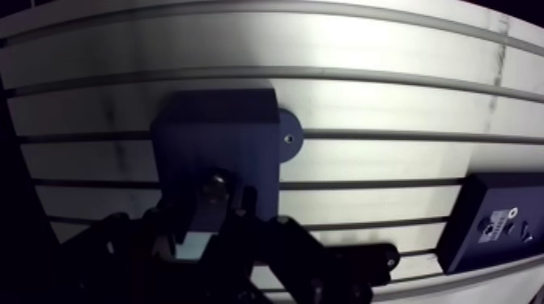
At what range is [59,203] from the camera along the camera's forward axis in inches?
10.92

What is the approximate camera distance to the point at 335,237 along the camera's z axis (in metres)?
0.305

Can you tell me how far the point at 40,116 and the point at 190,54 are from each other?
16.0 cm

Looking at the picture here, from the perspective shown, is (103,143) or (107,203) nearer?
(103,143)

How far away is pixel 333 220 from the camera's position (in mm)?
292

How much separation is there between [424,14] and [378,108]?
3.46 inches

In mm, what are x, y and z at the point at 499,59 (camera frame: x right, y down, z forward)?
(209, -92, 213)

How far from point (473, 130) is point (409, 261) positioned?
17.4cm

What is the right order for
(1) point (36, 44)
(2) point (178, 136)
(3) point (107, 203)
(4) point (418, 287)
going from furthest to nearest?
1. (4) point (418, 287)
2. (3) point (107, 203)
3. (1) point (36, 44)
4. (2) point (178, 136)

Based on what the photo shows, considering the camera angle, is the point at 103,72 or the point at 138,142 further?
the point at 138,142

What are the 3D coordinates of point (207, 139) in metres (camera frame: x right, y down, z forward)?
(-0.034, -0.012, 0.172)

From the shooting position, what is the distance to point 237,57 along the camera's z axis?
0.217 metres

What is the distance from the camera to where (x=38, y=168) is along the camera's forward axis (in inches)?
10.06

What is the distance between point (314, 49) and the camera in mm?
215

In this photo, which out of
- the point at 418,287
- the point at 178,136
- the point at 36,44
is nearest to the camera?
the point at 178,136

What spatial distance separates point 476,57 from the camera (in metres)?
0.214

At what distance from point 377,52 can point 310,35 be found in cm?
5.4

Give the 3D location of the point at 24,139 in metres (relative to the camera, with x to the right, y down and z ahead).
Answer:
(-0.252, -0.022, 0.246)

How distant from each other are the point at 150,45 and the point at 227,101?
77 mm

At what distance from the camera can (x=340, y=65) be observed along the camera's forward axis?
0.221 metres

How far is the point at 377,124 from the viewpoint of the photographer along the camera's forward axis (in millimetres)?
244

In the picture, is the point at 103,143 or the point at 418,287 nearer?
the point at 103,143
